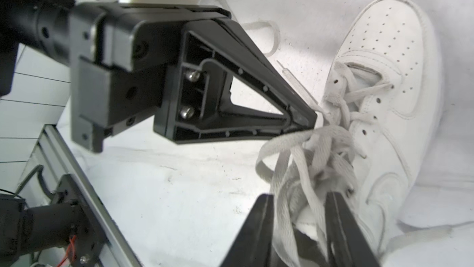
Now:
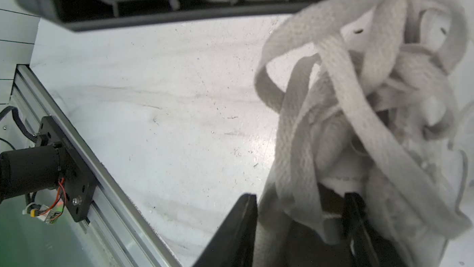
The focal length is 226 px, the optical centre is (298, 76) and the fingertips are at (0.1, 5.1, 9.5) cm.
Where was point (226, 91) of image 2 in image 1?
[232, 156]
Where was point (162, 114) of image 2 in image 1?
[176, 174]
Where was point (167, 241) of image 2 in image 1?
out of view
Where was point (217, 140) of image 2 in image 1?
[222, 199]
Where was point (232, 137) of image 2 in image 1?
[235, 196]
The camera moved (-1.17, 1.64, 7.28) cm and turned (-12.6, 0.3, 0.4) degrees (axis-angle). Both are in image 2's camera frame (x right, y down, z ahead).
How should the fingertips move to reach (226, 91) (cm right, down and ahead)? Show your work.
Match in image 1: (232, 156)
Lens distortion: small, but non-square pixels can throw off triangulation
Estimated depth ≈ 23.6 cm
Right of the camera = (x - centre x) · depth / focal length = (226 - 298) · 23.6 / 226 = -7.5 cm
Down from the camera = (y - centre y) · depth / focal length = (91 - 76) · 23.6 / 226 = 1.6 cm
From the fingertips = (right, down, depth) - fingertips = (-7.5, 1.6, 23.6) - (0.1, 5.1, 9.5) = (-7.6, -3.5, 14.1) cm
Between the fingers? no
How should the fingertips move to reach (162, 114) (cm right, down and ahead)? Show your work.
Match in image 1: (176, 174)
Lens distortion: small
Corrected for the turn = (176, 174) rotated by (12.6, -0.3, -0.4) degrees = (183, 120)
Parallax in x = 183 - 162 = 21 px
Pixels from centre = 183 - 298 = -115 px
Depth = (focal length · move right - pixels from centre · move ahead) / parallax = (226 · (-1.17) - (-115) · 7.28) / 21 = (-264.42 - (-837.2)) / 21 = 572.78 / 21 = 27.3 cm
Right of the camera ≈ -16.5 cm
Down from the camera ≈ 4.3 cm
From the fingertips = (right, down, depth) - fingertips = (-16.5, 4.3, 27.3) - (0.1, 5.1, 9.5) = (-16.6, -0.8, 17.8) cm
Between the fingers? no
